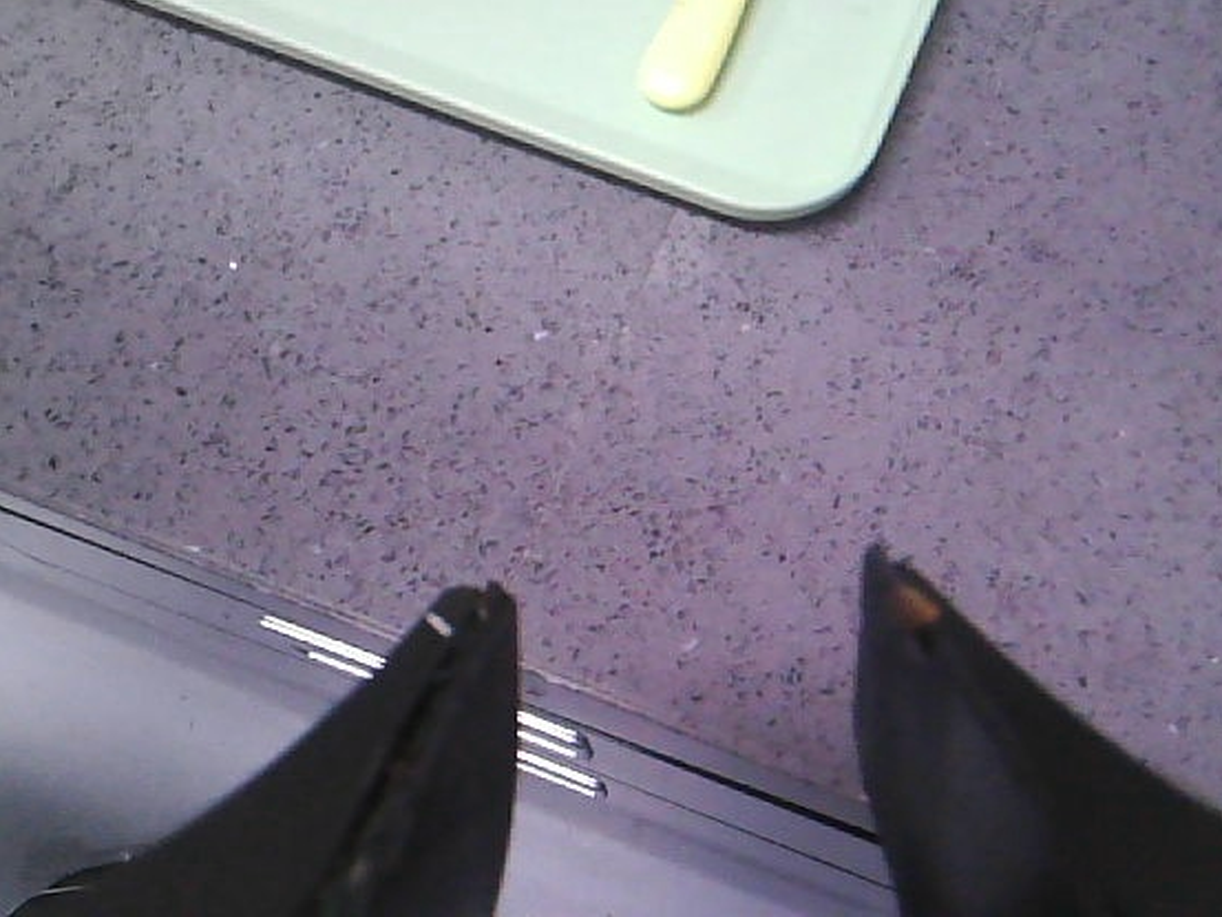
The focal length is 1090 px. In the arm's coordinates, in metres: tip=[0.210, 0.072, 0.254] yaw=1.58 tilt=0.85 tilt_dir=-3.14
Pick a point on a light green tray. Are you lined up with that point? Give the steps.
Light green tray: at (502, 1)
Going straight down, the gripper lands at: (686, 810)
Gap right in the picture ≈ -0.053 m
Gap up in the picture ≈ 0.235 m
Picture right, in the arm's axes = (cos(yaw), sin(yaw)) = (cos(1.58), sin(1.58)) = (-0.009, 1.000)
Picture up, in the arm's axes = (-sin(yaw), cos(yaw)) = (-1.000, -0.009)
Move = gap right × picture right + gap up × picture up = -0.053 × (-0.009, 1.000) + 0.235 × (-1.000, -0.009) = (-0.235, -0.055) m
Target = tip + move = (0.210, 0.072) + (-0.235, -0.055) = (-0.025, 0.017) m
Distance to move = √((-0.235)² + (-0.055)²) = 0.241 m
Lined up (within 0.02 m)? 0.241 ≥ 0.02, so no
